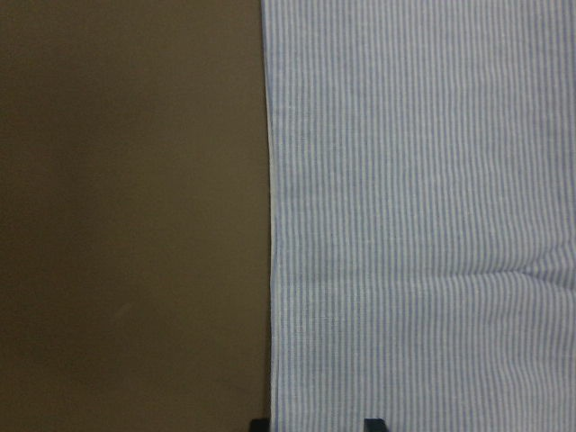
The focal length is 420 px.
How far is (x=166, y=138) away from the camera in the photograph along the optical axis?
16.6 cm

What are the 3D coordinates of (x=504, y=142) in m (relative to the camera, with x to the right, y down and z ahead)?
(0.090, -0.032, 0.175)

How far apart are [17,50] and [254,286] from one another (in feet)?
0.43

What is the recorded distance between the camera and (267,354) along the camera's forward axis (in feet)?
0.54

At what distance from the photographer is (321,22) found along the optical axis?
0.572 feet

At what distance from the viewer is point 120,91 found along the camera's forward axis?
167 millimetres

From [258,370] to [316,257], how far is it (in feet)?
0.16

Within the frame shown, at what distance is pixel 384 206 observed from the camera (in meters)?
0.17

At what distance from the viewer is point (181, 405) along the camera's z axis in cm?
16.0

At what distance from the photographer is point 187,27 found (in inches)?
6.69

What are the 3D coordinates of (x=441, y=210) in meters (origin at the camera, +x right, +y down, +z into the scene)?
(0.062, -0.003, 0.170)

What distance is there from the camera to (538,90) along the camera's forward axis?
0.579ft

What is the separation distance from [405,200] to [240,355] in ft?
0.29

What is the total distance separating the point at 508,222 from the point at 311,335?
0.09 m

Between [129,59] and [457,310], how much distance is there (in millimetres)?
165

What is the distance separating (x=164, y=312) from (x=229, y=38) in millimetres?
113

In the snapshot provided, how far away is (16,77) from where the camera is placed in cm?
16.4

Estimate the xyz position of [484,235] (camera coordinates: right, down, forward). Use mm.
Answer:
(79, 7, 169)
